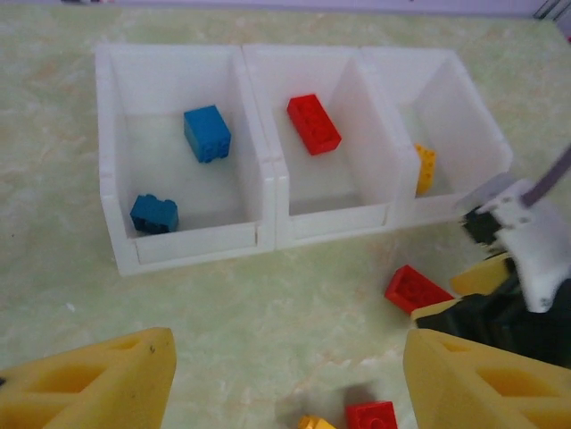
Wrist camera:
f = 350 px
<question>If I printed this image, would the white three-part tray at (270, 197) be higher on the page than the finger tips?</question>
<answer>yes</answer>
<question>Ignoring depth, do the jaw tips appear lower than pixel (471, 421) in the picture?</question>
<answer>no</answer>
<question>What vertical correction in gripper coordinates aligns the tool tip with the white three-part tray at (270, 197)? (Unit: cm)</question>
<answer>down 5 centimeters</answer>
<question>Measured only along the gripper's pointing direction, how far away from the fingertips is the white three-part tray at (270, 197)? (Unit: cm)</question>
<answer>17 centimeters</answer>
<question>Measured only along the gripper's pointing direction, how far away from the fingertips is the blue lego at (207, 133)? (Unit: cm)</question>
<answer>25 centimeters</answer>
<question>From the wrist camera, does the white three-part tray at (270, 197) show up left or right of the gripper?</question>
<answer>left</answer>
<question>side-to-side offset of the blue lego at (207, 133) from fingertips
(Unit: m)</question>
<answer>left 0.08 meters</answer>
